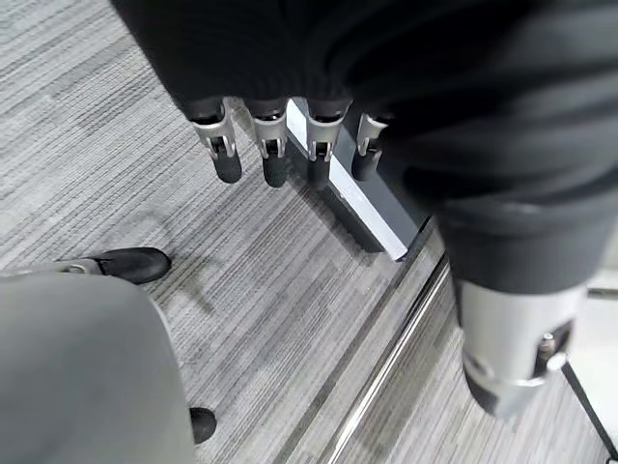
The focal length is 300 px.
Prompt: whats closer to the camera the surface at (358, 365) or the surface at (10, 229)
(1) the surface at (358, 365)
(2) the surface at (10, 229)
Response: 2

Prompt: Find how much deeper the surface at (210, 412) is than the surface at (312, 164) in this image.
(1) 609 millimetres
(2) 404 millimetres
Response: 2

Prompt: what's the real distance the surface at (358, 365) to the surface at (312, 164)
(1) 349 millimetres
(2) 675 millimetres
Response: 2

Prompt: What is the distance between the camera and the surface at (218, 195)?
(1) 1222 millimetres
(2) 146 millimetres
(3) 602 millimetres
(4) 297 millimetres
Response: 3

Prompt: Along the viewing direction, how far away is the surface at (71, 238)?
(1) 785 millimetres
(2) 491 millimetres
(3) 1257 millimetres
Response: 2

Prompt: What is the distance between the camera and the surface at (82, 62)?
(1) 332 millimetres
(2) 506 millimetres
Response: 2

